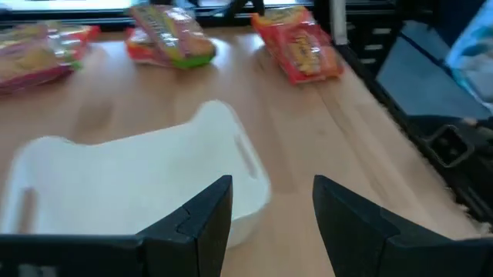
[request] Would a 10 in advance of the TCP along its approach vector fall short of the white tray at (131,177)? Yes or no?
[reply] No
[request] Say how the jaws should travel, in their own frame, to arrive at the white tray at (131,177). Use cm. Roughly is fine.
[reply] It's 15 cm left, 9 cm down and 17 cm forward in the gripper's frame.
